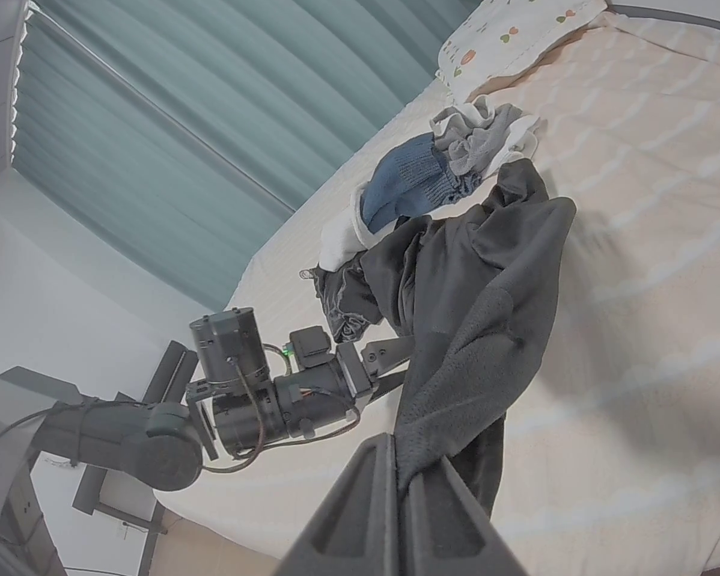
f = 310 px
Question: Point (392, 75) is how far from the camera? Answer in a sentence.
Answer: It's roughly 1.37 meters from the lens.

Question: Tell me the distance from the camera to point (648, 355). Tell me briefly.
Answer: About 0.16 meters.

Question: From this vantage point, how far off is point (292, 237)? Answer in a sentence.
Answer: It's roughly 1.35 meters from the lens.

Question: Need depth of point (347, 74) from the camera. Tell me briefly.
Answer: Looks like 1.39 meters.

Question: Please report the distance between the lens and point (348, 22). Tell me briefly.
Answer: Maybe 1.20 meters.

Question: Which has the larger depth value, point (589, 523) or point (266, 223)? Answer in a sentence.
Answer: Point (266, 223), it's more distant.

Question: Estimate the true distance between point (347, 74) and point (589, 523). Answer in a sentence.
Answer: It comes to 1.78 meters.

